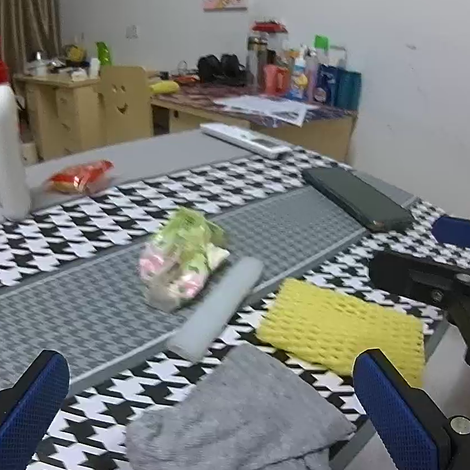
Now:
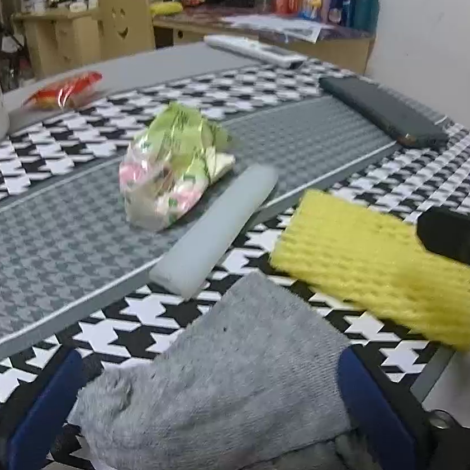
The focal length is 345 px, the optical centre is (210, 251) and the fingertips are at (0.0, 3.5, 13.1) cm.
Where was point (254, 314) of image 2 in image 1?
[244, 371]
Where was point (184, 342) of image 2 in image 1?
[194, 393]
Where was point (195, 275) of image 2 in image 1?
[200, 345]
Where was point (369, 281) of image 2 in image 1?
[332, 348]
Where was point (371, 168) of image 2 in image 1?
[341, 255]
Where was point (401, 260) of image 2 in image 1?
[358, 331]
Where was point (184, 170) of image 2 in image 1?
[189, 262]
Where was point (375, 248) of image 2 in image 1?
[338, 322]
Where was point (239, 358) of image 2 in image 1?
[233, 401]
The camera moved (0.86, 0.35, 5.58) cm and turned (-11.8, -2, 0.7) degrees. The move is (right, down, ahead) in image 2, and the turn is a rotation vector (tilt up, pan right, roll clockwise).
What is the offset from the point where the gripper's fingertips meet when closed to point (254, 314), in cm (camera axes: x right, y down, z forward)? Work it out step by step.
In image 1: (244, 371)
Lens distortion: too large to triangulate
Estimated depth ~ 13.0 cm
Right of the camera = (x - centre x) * depth / focal length = (254 - 210) * 13.0 / 345 = 1.7 cm
Down from the camera = (y - centre y) * depth / focal length = (314 - 251) * 13.0 / 345 = 2.4 cm
Offset = (right, down, depth) - fingertips = (1.7, 2.4, 13.0) - (0.0, 3.5, 13.1) = (1.7, -1.1, -0.1) cm
Between the fingers? maybe
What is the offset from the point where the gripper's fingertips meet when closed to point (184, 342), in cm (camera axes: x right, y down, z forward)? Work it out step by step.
In image 1: (194, 393)
Lens distortion: too large to triangulate
Estimated depth ~ 12.6 cm
Right of the camera = (x - centre x) * depth / focal length = (184 - 210) * 12.6 / 345 = -0.9 cm
Down from the camera = (y - centre y) * depth / focal length = (342 - 251) * 12.6 / 345 = 3.3 cm
Offset = (right, down, depth) - fingertips = (-0.9, 3.3, 12.6) - (0.0, 3.5, 13.1) = (-0.9, -0.2, -0.5) cm
Between the fingers? yes
